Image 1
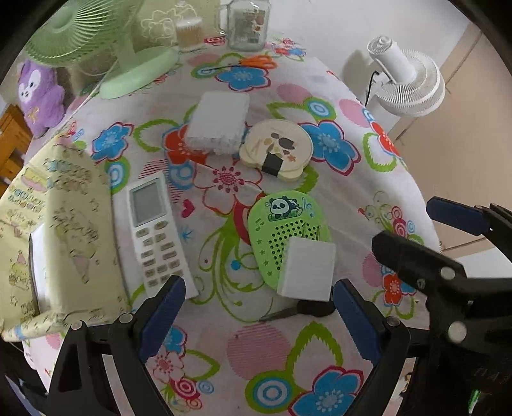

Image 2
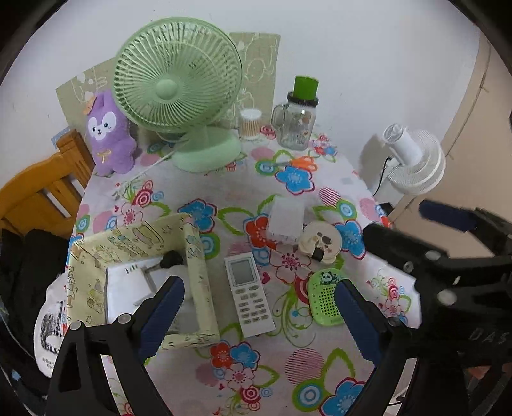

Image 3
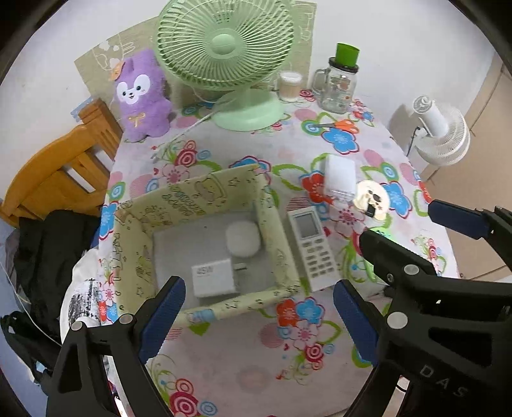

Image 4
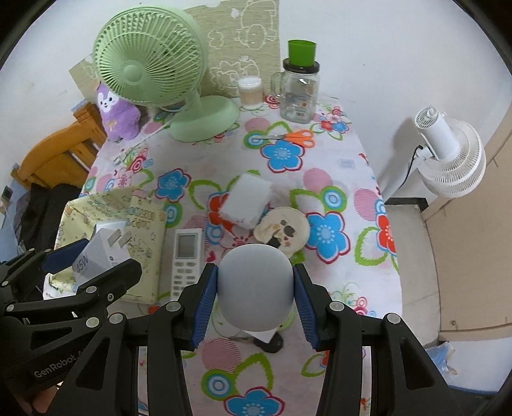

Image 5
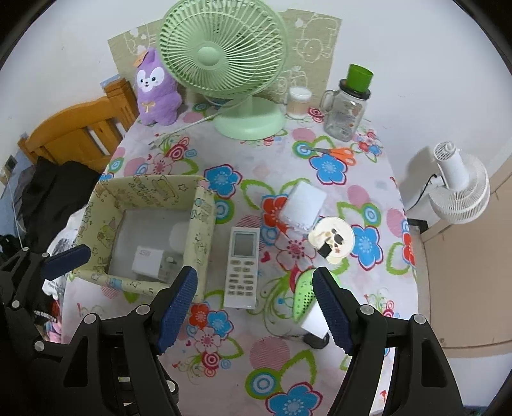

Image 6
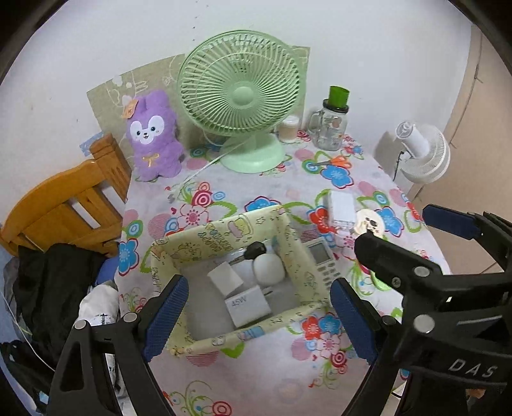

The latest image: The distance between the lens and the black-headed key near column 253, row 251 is 12.6 inches.
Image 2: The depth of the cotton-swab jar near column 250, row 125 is 17.6 inches.
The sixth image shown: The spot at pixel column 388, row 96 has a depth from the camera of 21.1 inches.
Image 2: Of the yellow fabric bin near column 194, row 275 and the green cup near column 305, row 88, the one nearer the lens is the yellow fabric bin.
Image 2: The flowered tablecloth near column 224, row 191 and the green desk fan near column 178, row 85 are 8.7 inches apart.
